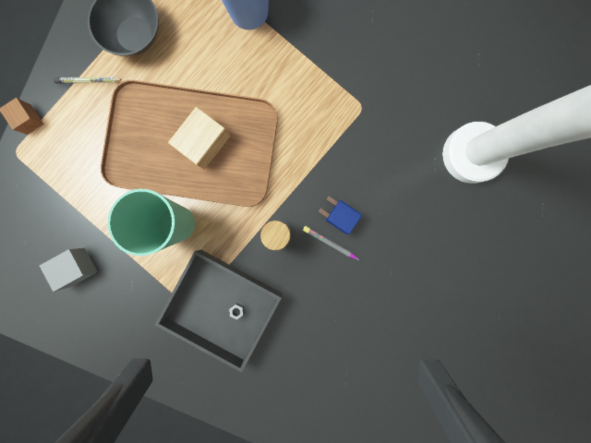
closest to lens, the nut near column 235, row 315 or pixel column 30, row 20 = The nut near column 235, row 315
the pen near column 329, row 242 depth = 43 cm
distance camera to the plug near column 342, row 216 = 41 cm
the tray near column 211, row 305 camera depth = 43 cm
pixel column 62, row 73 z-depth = 44 cm
